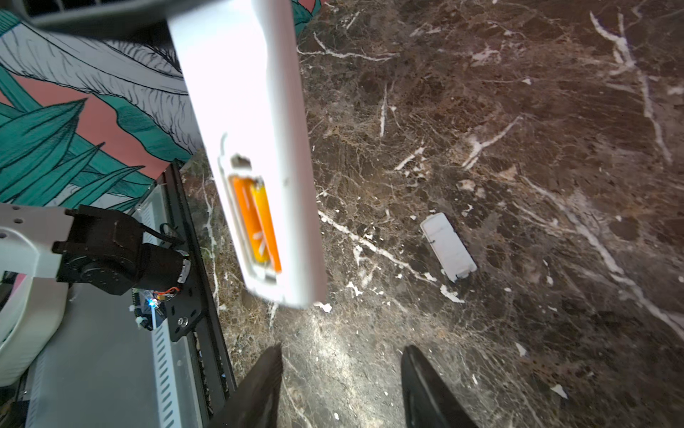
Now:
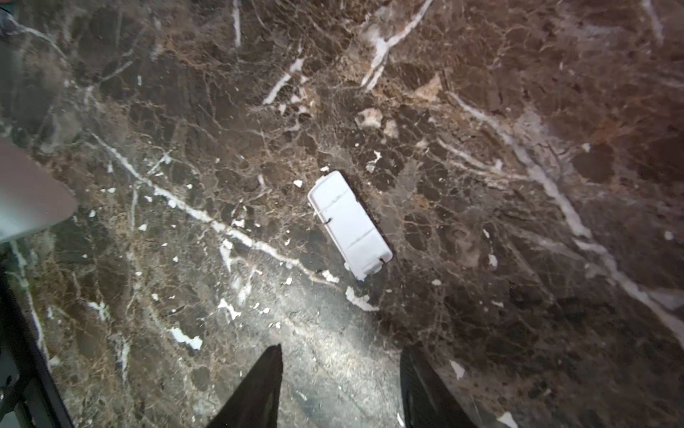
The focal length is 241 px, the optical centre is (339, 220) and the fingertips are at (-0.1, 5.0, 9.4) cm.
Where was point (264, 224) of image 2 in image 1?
[386, 239]
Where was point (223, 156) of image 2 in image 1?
[363, 196]
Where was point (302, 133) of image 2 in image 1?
[419, 189]
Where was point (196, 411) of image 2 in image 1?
[320, 354]
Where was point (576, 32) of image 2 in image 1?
[610, 152]
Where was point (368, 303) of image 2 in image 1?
[456, 297]
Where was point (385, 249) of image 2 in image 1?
[471, 264]
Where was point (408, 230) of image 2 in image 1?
[489, 254]
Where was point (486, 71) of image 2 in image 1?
[548, 167]
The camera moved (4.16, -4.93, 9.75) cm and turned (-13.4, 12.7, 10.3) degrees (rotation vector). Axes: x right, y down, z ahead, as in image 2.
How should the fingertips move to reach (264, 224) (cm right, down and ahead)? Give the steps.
Same point in image 1: (386, 239)
Lens distortion: small
Without the rotation = (386, 239) rotated by (13.4, -12.7, -10.3) degrees = (330, 179)
Shift in x = 330 - 264 = 66 px
Pixels from centre = 330 - 339 = -9 px
Depth = (focal length * move right - pixels from centre * move ahead) / shift = (241 * 4.16 - (-9) * 9.75) / 66 = (1002.56 - (-87.75)) / 66 = 1090.31 / 66 = 16.5 cm
Right of the camera = (x - centre x) * depth / focal length = (264 - 339) * 16.5 / 241 = -5.1 cm
Down from the camera = (y - centre y) * depth / focal length = (224 - 220) * 16.5 / 241 = 0.3 cm
Offset = (right, down, depth) - fingertips = (-5.1, 0.3, 16.5) - (-0.1, 5.0, 9.4) = (-5.0, -4.7, 7.1) cm
Between the fingers? no
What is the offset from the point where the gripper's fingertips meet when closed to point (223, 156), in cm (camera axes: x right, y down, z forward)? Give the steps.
Same point in image 1: (363, 196)
Lens distortion: small
Without the rotation = (363, 196) rotated by (13.4, -12.7, -10.3) degrees = (299, 137)
Shift in x = 299 - 223 = 76 px
Pixels from centre = 299 - 339 = -40 px
Depth = (focal length * move right - pixels from centre * move ahead) / shift = (241 * 4.16 - (-40) * 9.75) / 76 = (1002.56 - (-390)) / 76 = 1392.56 / 76 = 18.3 cm
Right of the camera ≈ -8.8 cm
Down from the camera ≈ -4.6 cm
Offset = (right, down, depth) - fingertips = (-8.8, -4.6, 18.3) - (-0.1, 5.0, 9.4) = (-8.7, -9.6, 8.9) cm
Between the fingers? no
